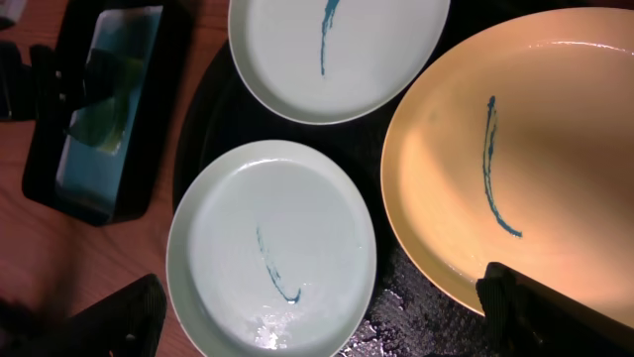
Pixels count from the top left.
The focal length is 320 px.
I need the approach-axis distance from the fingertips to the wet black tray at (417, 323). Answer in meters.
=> ~0.09 m
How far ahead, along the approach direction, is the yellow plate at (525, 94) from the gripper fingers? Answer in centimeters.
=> ~13 cm
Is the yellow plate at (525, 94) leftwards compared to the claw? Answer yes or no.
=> No
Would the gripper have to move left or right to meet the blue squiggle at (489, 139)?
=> Right
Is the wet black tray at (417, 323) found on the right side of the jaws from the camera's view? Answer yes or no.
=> Yes
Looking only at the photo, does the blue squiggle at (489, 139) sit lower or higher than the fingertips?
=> Higher
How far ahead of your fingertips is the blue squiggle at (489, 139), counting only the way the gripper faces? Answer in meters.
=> ~0.13 m
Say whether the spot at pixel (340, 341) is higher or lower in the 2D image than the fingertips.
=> Lower
